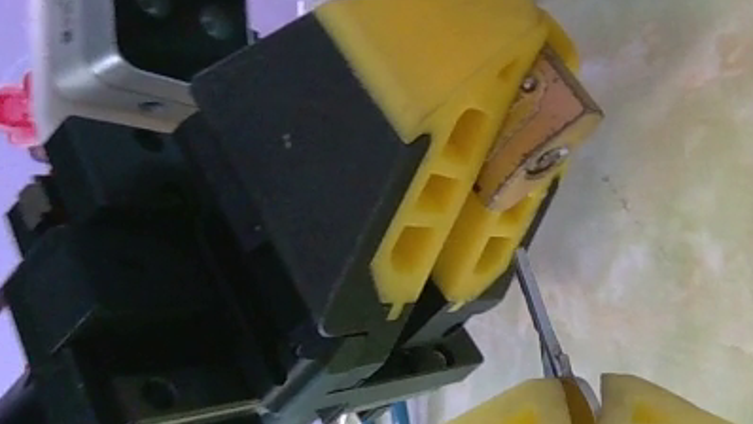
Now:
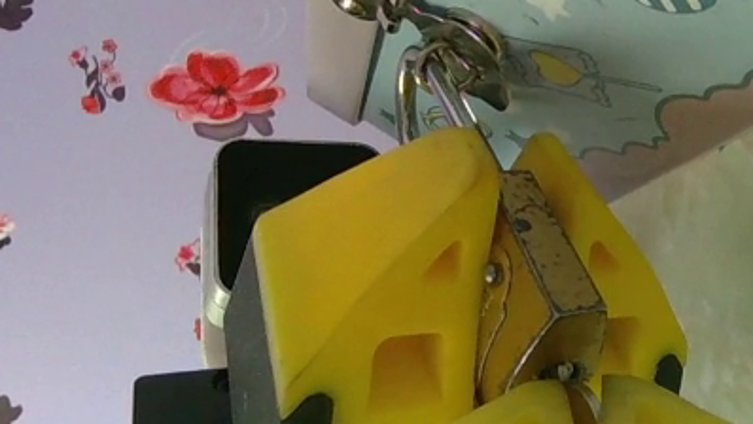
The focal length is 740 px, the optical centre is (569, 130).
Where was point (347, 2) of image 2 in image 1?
moved
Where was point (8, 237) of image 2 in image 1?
out of view
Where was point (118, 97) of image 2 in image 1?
out of view
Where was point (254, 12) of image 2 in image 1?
hidden
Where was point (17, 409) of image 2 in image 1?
out of view
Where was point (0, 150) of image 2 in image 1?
out of view
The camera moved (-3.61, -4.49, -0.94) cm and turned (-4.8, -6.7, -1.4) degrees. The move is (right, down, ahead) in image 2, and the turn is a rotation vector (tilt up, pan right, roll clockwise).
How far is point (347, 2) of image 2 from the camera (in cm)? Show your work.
Match in image 1: it moved, so can't triangulate
Estimated depth: about 13.0 cm
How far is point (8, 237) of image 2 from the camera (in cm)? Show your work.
Match in image 1: out of view, so can't triangulate
Estimated depth: about 65.7 cm
